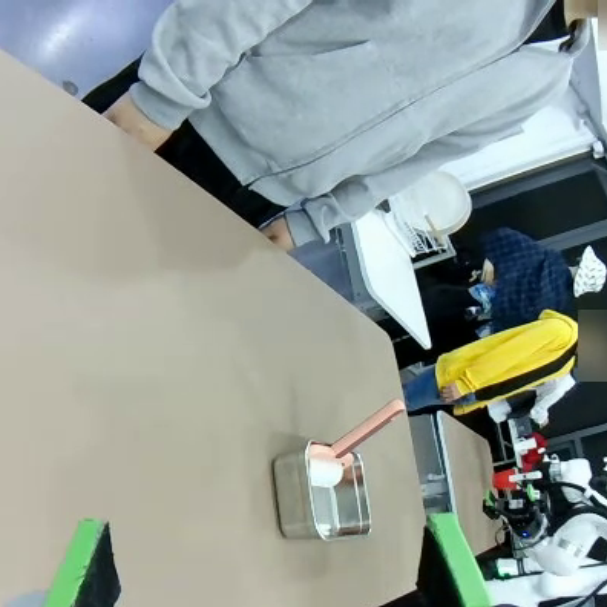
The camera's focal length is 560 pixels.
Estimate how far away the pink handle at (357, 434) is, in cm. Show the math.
Actual size ~ 11.2 cm
Edges: (332, 454), (402, 401)
Size in the image = sqrt((402 - 332)**2 + (454 - 401)**2) = 88 px
Distance from the camera = focal length * actual size / size in the image = 560 * 11.2 / 88 = 71.3 cm
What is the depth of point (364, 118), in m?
0.673
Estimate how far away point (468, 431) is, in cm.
249.1
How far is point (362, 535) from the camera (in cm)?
73.4
